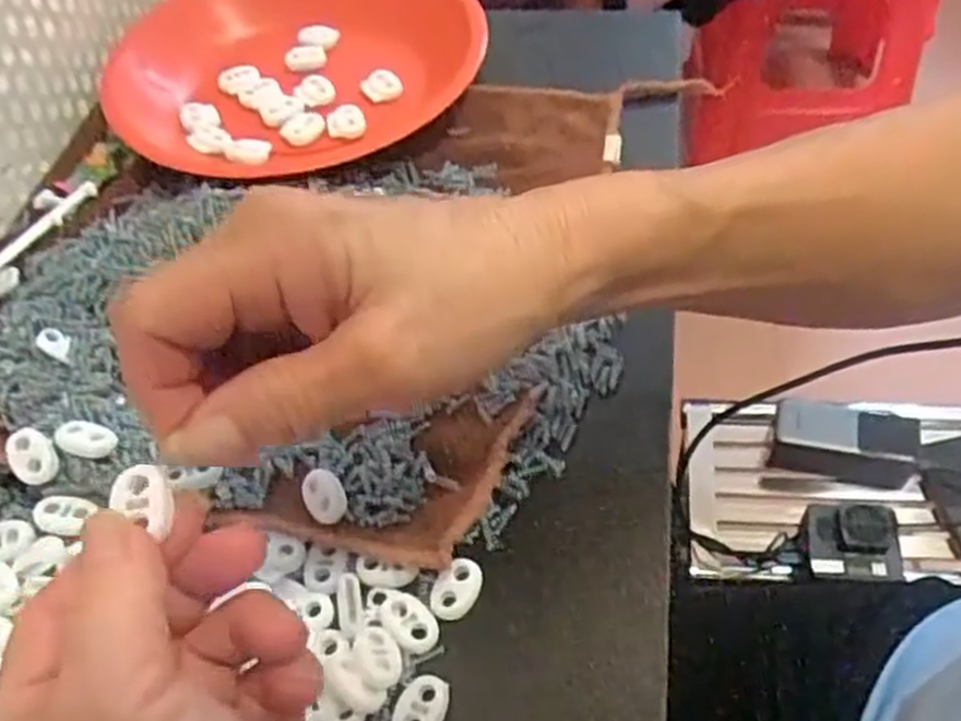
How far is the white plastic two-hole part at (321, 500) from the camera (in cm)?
30.5
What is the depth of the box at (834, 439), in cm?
77.8
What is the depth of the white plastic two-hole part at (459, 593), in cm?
28.8
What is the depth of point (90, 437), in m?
0.32
